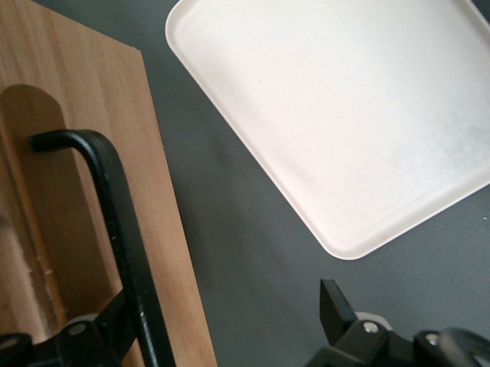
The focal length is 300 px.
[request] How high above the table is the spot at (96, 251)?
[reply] 9.9 in.
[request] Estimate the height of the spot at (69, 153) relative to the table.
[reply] 9.7 in.
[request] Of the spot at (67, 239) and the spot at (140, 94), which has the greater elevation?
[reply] The spot at (67, 239).
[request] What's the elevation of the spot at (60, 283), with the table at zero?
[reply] 10.8 in.
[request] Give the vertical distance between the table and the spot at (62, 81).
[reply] 9.3 in.
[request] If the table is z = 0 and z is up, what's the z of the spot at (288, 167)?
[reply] 0.0 in.
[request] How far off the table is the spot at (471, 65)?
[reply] 0.0 in.
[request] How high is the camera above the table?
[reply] 14.5 in.
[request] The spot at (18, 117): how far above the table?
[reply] 10.5 in.
